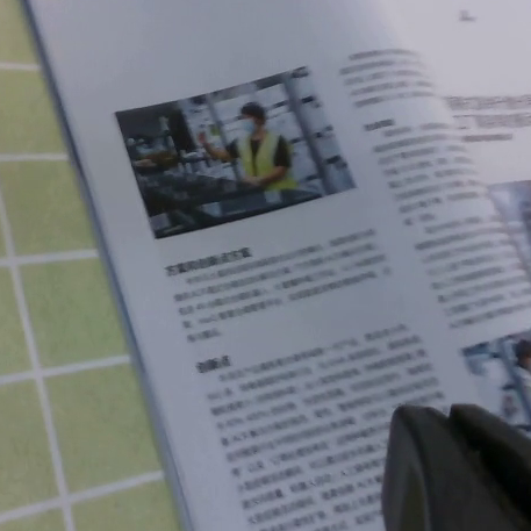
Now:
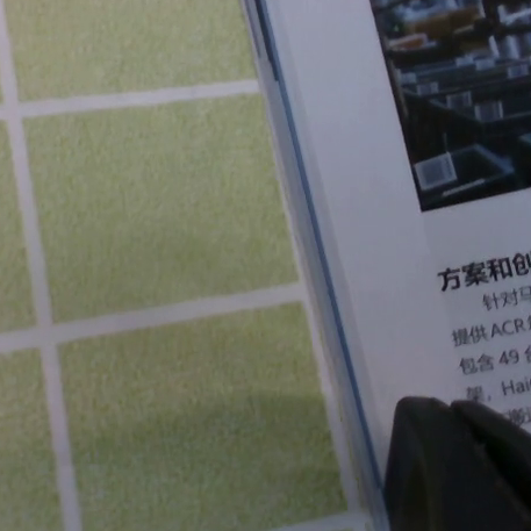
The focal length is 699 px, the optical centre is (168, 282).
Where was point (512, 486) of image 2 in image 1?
on the gripper
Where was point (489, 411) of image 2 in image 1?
on the gripper
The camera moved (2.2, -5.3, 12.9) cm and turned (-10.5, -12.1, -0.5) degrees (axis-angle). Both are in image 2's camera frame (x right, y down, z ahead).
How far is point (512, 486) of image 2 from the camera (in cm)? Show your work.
Same point in image 1: it moves with the camera, so can't triangulate
Depth by eye ≈ 8.8 cm
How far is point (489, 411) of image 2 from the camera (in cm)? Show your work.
Same point in image 1: it moves with the camera, so can't triangulate
Depth by eye ≈ 10.9 cm
